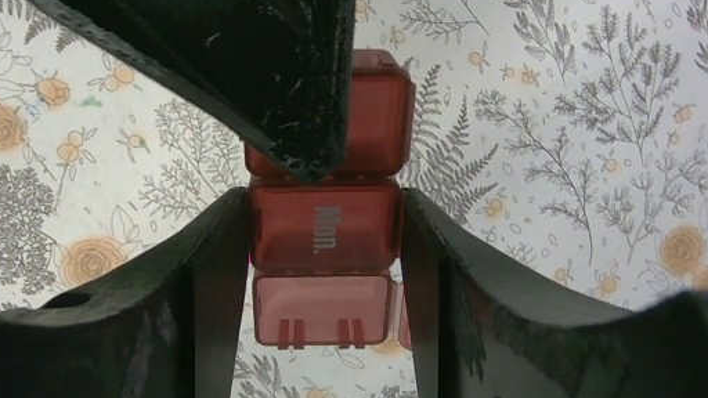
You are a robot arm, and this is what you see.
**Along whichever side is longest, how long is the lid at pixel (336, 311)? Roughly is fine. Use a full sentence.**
At full length, the lid at pixel (336, 311) measures close to 4 centimetres.

